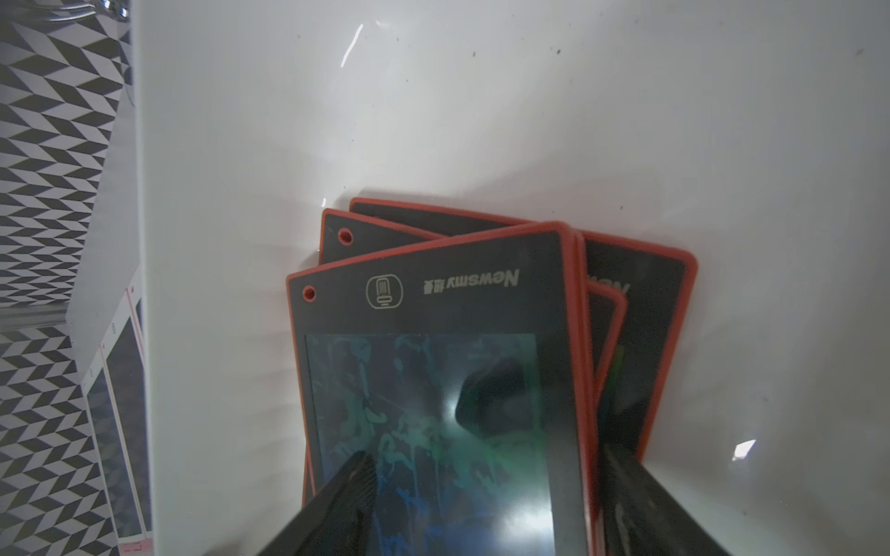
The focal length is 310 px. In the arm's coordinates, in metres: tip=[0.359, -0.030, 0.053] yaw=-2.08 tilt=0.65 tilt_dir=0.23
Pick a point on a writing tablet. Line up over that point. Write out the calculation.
Writing tablet: pixel (423, 409)
Going straight down, the gripper lands at: (461, 457)
Error right in the image ≈ -0.014 m
Error up in the image ≈ 0.011 m
Image right, in the arm's axes = (cos(yaw), sin(yaw)) = (cos(-2.08), sin(-2.08)) = (-0.487, -0.873)
Image up, in the arm's axes = (-sin(yaw), cos(yaw)) = (0.873, -0.487)
Move = error right * image right + error up * image up = -0.014 * (-0.487, -0.873) + 0.011 * (0.873, -0.487) = (0.016, 0.007) m
New position = tip + move = (0.359, -0.030) + (0.016, 0.007) = (0.375, -0.023) m
Distance to move = sqrt(0.016^2 + 0.007^2) = 0.017 m
Lined up already (within 0.02 m)? 0.017 < 0.02, so yes
